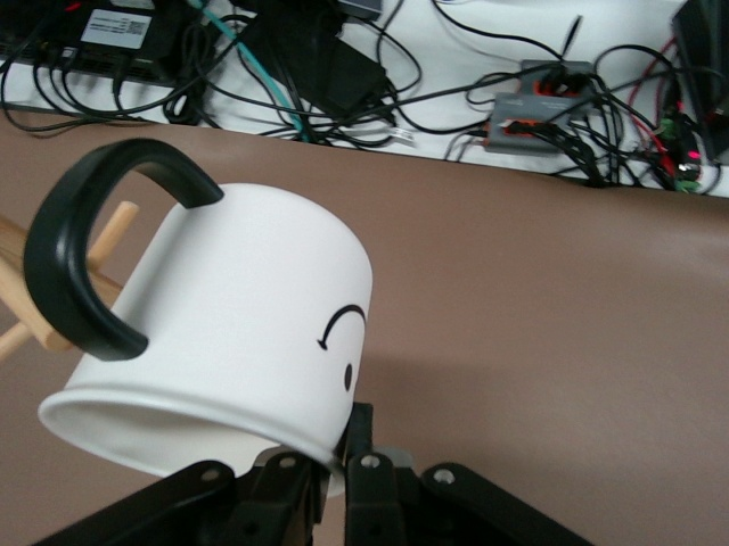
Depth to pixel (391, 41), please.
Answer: I'd say 60.7 cm.
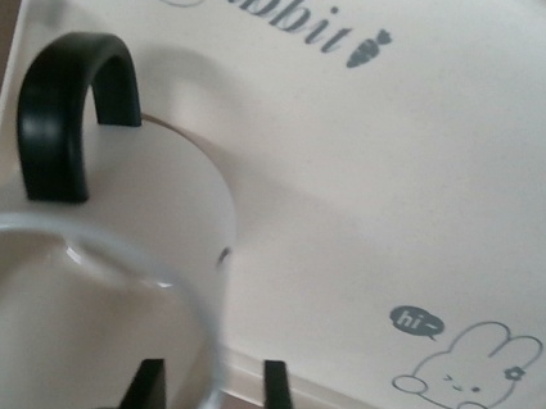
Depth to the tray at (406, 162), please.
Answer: I'd say 19.8 cm.
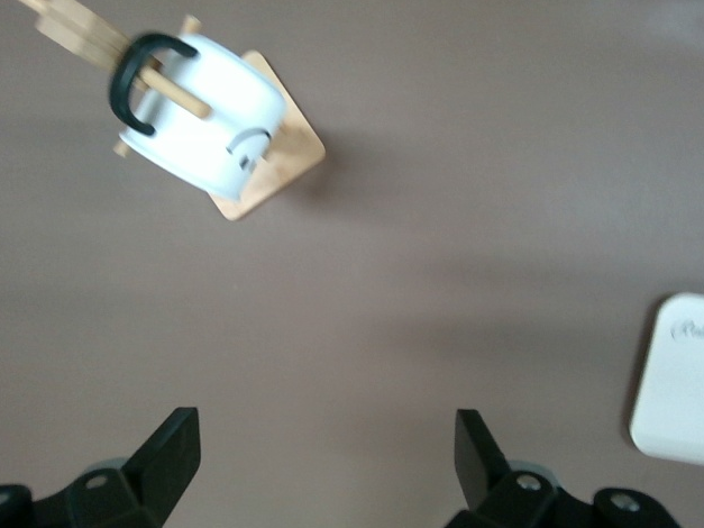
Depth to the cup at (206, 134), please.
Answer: I'd say 29.2 cm.
